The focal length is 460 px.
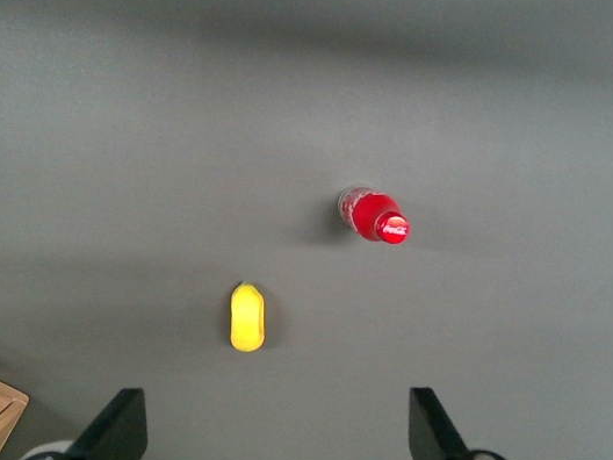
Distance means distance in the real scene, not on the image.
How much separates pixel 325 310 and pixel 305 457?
0.228 meters

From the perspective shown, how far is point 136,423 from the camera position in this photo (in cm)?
13.2

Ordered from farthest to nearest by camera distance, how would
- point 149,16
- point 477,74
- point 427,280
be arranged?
point 427,280 → point 477,74 → point 149,16

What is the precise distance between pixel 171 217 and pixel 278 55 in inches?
9.41

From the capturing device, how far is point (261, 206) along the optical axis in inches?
23.16

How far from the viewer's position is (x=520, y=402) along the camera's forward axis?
26.86 inches

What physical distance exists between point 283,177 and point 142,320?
0.266m

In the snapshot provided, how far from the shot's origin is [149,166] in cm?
56.8

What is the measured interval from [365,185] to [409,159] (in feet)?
0.214

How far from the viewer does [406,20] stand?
56.2cm

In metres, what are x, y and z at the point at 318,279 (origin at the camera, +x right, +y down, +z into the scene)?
(0.016, 0.066, 0.612)

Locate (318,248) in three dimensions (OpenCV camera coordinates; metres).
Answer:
(0.016, 0.024, 0.605)

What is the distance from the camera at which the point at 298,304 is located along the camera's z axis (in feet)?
2.024

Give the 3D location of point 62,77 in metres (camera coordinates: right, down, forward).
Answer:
(-0.285, -0.178, 0.543)

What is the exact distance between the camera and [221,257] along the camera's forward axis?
0.596 m

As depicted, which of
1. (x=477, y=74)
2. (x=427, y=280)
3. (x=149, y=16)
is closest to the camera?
(x=149, y=16)

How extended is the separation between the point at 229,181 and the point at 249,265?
11.1cm

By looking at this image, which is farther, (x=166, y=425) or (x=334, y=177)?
(x=166, y=425)

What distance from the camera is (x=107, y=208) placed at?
0.574m

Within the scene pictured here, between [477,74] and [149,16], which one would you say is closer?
[149,16]

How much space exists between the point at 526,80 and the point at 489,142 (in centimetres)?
8.6

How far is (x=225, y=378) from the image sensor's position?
63.1 centimetres
